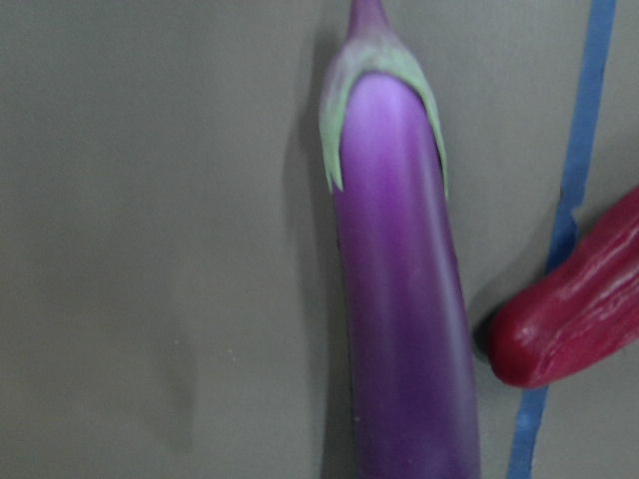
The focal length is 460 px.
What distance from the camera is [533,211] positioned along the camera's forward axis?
6.40 inches

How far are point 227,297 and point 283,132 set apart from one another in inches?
2.43

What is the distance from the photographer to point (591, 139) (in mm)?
161

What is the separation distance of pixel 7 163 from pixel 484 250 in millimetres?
171

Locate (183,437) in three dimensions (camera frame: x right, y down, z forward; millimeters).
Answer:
(-50, 72, 169)

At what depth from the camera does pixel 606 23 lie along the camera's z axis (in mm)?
159

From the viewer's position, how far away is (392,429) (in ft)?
0.452

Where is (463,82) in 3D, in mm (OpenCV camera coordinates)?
(50, -55, 160)

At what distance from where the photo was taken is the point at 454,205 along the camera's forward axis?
162 millimetres

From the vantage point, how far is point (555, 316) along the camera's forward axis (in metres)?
0.141

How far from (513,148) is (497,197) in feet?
0.058

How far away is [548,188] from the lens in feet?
0.532

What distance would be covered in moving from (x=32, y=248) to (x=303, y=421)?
0.378ft

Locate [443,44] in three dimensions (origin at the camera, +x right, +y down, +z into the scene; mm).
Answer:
(43, -68, 160)

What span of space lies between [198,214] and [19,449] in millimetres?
110

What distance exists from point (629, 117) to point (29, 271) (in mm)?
218

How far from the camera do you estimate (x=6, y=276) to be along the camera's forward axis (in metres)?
0.166

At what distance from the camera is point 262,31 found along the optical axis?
0.525ft
